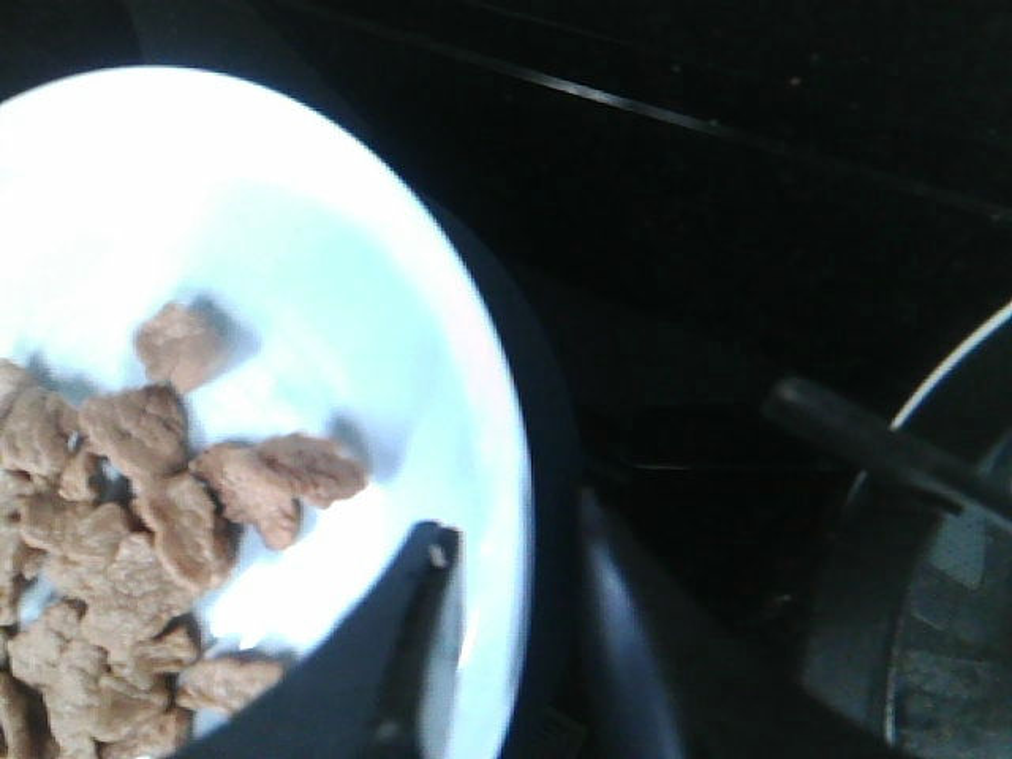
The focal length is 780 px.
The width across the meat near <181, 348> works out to 0.018 metres.
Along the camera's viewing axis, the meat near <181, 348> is 0.167 metres out.
